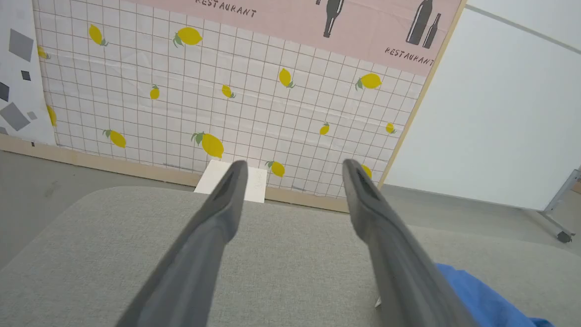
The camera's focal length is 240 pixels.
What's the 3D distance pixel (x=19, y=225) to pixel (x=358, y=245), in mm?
960 millimetres.
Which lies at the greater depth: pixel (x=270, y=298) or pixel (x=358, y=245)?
Pixel (x=358, y=245).
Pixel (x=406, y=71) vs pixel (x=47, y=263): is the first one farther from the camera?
Yes.
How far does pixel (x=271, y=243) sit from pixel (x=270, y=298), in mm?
85 millimetres.
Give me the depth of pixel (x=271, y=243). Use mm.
358 millimetres.
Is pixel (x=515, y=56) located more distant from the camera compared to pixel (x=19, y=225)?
Yes.
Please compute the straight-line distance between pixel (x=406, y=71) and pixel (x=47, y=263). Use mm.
949 millimetres.
